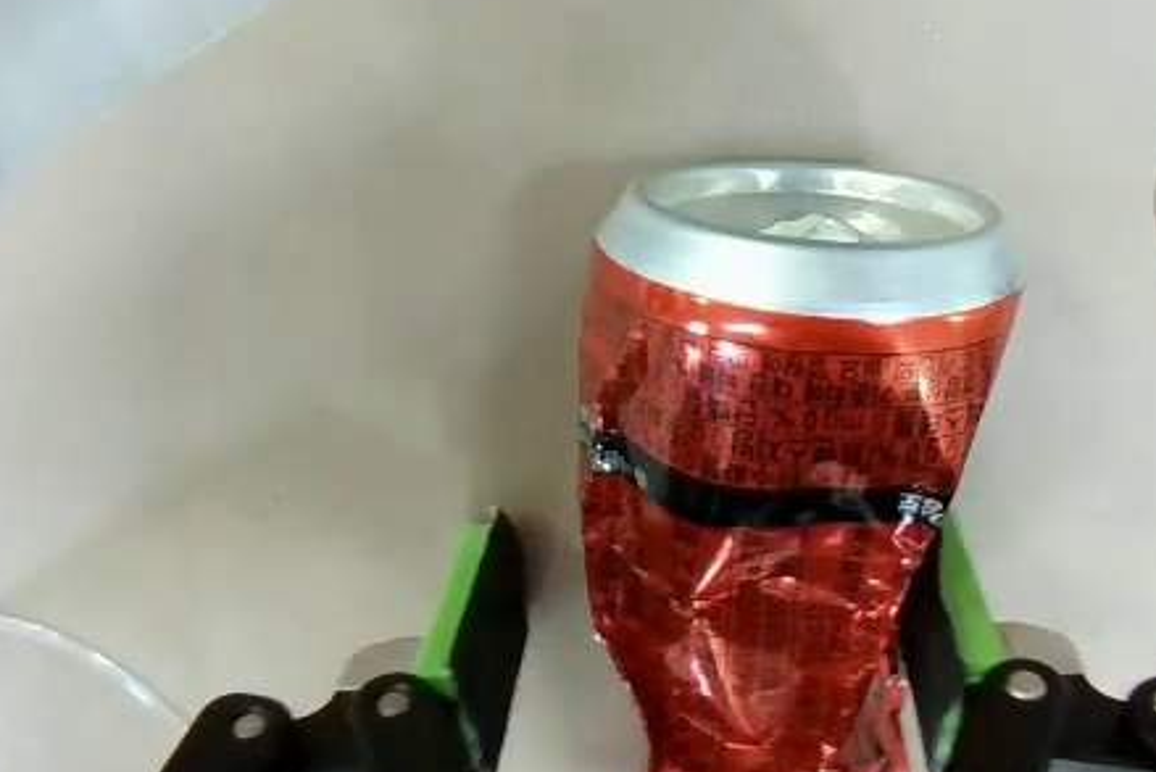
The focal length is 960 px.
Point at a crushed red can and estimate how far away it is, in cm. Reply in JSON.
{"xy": [796, 322], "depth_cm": 9.1}
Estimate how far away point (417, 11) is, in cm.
12.3
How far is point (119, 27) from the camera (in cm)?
94.1
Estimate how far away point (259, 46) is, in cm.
12.2
